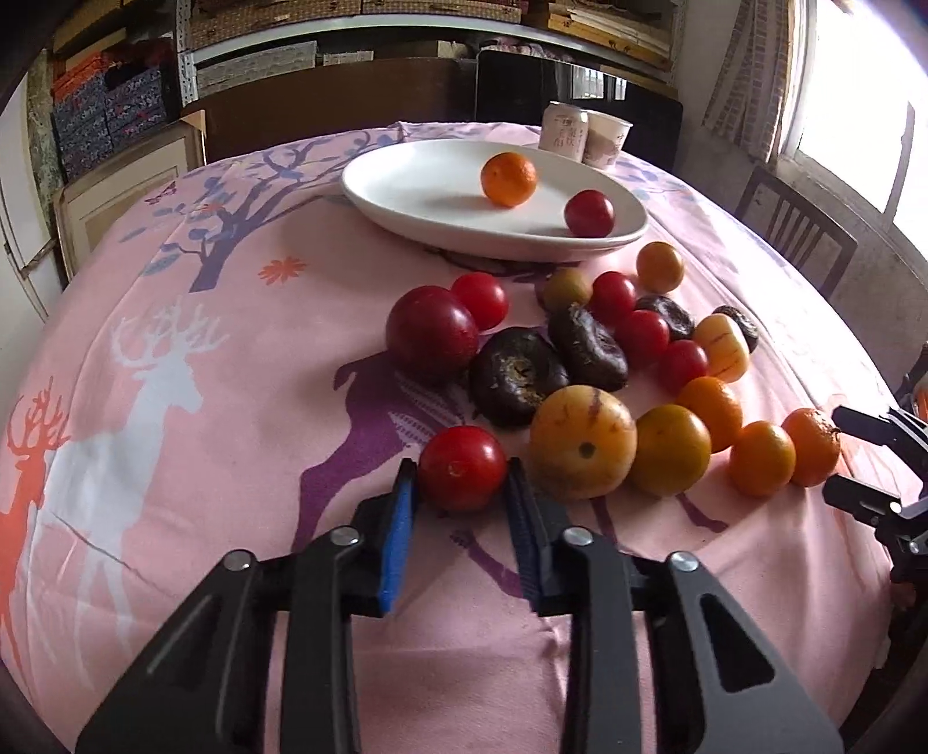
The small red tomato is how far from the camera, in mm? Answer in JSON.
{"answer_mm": 106}
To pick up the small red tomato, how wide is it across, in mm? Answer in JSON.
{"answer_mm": 28}
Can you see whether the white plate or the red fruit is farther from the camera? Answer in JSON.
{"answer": "white plate"}
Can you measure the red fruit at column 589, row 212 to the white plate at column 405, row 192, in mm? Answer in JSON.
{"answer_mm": 157}
